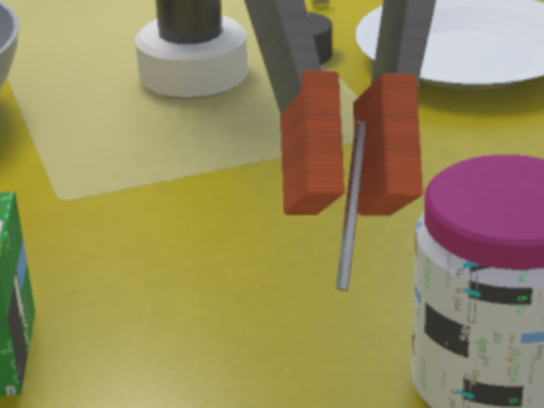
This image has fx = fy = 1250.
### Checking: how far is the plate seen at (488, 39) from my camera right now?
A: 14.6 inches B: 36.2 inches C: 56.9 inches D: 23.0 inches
B

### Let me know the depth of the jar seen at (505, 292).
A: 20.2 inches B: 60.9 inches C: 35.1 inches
A

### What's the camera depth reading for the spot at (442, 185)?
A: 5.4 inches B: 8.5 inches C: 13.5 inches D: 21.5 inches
D

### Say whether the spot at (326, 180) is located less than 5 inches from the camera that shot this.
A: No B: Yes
A

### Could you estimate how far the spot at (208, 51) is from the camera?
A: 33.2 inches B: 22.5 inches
A

